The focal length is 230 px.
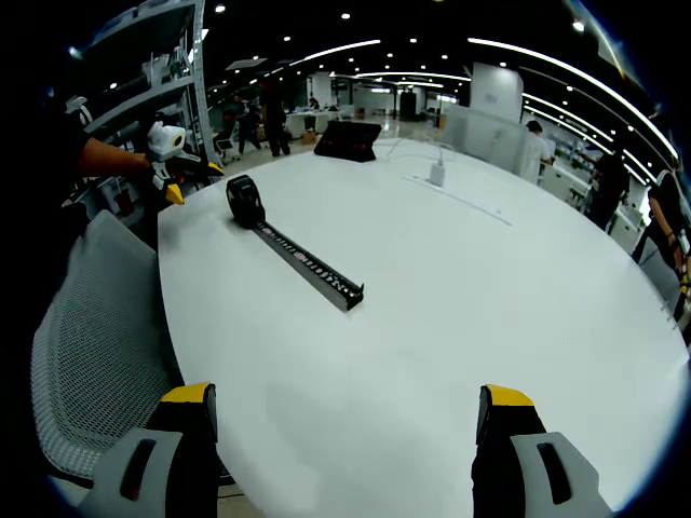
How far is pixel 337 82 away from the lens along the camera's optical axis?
418.2 cm

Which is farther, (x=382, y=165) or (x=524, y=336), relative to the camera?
(x=382, y=165)

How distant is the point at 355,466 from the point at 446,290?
0.213 metres

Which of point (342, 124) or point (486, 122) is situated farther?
point (486, 122)

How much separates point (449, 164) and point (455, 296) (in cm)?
58.7

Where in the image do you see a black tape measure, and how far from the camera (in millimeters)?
[244, 201], 346 millimeters

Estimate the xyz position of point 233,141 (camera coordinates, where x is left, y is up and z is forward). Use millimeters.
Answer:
(2175, 2551, 3432)

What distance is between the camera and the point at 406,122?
13.753 feet

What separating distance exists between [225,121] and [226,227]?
201.11 inches

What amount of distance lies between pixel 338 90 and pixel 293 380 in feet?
20.581

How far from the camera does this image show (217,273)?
29.0cm

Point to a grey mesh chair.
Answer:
(93,345)

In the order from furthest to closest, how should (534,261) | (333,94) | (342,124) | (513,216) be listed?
1. (333,94)
2. (342,124)
3. (513,216)
4. (534,261)

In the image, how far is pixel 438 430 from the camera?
0.148 metres

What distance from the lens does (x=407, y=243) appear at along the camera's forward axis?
322 mm

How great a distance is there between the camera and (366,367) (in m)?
0.194

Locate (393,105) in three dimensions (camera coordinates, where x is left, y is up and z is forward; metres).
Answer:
(-1.145, 4.275, 4.499)

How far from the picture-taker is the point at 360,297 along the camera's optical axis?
0.244 meters

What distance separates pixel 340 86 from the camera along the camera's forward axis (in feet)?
14.033
